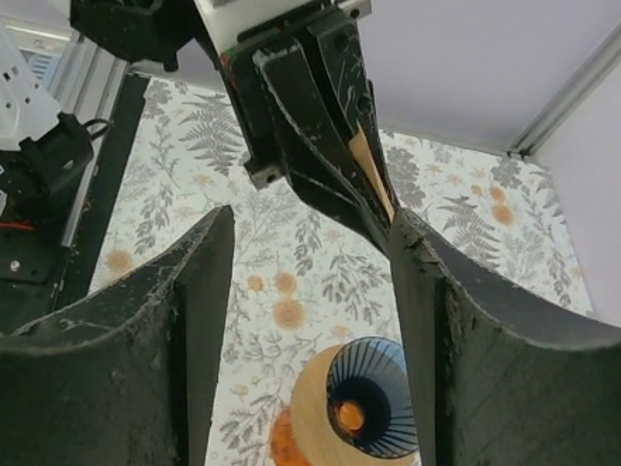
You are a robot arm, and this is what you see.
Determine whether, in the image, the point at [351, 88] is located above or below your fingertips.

Above.

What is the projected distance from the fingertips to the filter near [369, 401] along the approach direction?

6.3 cm.

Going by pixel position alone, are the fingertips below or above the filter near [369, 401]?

Above.

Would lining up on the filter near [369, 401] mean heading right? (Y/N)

Y.

